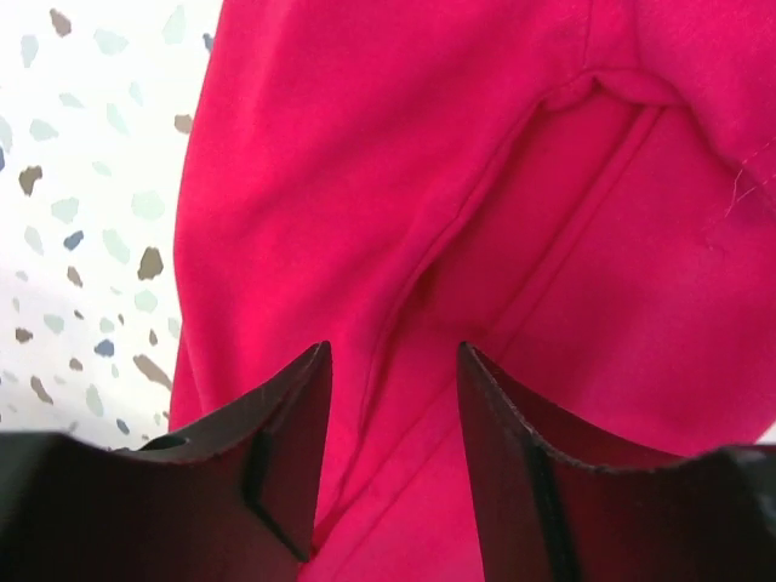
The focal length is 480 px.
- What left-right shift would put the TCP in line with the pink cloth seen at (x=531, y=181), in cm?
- It's 4.2 centimetres to the right.
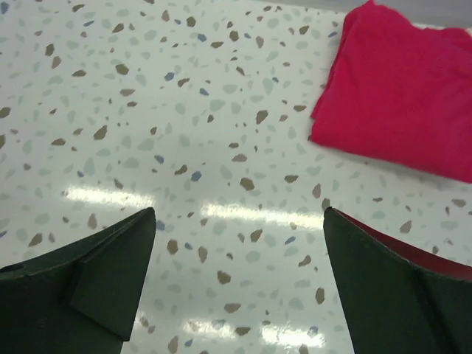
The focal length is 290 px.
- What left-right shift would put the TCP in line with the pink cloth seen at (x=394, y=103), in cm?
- It's 20.7 centimetres to the right.
